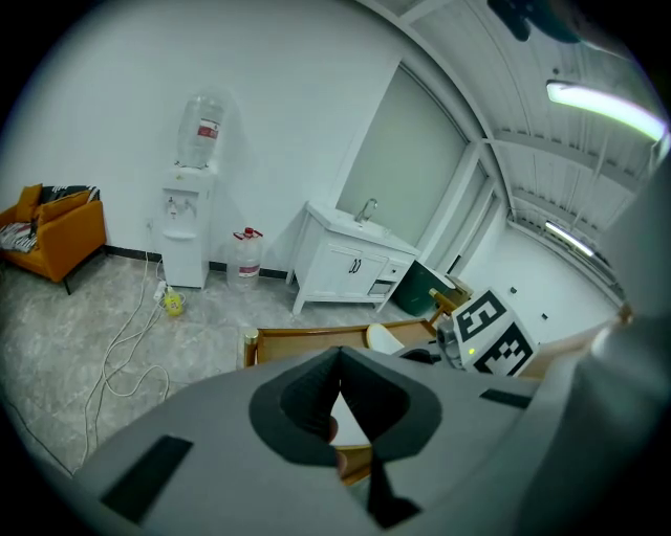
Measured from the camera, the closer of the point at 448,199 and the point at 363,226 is the point at 363,226.
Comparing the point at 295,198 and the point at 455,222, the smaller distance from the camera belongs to the point at 295,198.
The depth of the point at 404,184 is 156cm.
